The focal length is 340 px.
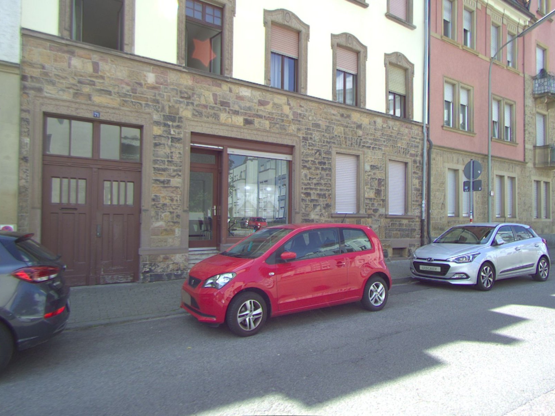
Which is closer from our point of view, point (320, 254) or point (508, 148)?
point (320, 254)

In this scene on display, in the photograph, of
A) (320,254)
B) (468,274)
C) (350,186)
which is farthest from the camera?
(350,186)

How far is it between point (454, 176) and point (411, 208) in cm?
309

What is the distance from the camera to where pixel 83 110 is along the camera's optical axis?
715 centimetres

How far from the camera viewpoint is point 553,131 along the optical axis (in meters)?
18.2

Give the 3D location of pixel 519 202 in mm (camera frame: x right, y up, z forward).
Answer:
(11636, 271, 16198)

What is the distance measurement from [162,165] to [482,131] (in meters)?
13.8

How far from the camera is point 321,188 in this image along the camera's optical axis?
33.2 ft

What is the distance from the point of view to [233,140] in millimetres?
8975

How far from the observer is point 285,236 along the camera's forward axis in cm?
507

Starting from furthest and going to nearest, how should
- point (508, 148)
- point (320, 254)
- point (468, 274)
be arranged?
point (508, 148) → point (468, 274) → point (320, 254)

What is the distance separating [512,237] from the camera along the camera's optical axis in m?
8.29

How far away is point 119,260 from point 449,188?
40.2 feet

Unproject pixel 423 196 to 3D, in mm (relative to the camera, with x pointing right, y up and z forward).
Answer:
(5441, 428, 12584)

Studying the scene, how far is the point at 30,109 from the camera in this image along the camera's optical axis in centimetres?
665

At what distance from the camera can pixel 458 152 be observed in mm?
13750

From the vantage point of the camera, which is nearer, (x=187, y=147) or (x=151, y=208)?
(x=151, y=208)

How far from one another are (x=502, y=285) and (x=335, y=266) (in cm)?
482

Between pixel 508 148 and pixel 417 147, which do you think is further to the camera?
pixel 508 148

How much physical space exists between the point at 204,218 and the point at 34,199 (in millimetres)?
4944

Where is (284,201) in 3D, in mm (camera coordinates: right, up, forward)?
(225, 216, 11142)

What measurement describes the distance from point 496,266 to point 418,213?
4.97m

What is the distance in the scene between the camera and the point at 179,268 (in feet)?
26.3
